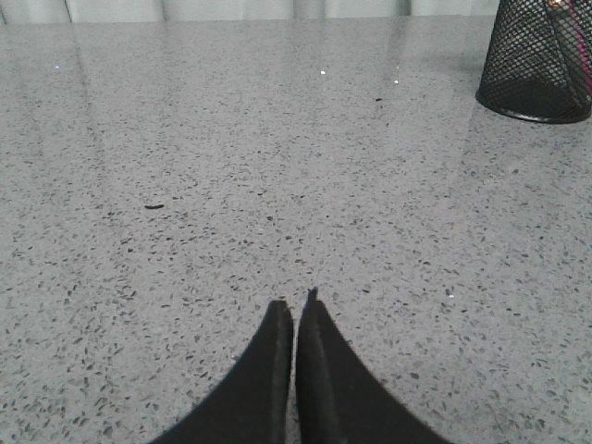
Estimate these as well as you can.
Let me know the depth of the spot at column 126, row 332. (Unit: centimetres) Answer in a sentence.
In this image, the depth of the spot at column 126, row 332 is roughly 16.8 cm.

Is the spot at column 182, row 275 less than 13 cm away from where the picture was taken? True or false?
False

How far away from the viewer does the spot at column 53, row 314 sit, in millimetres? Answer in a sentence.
In this image, the depth of the spot at column 53, row 314 is roughly 176 mm.

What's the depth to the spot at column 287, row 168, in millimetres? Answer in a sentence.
From the viewpoint of this photo, the spot at column 287, row 168 is 268 mm away.

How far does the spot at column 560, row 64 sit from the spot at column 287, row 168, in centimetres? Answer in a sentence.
The 3D distance between the spot at column 287, row 168 and the spot at column 560, row 64 comes to 19.7 cm.

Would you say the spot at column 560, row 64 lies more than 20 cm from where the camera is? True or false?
True

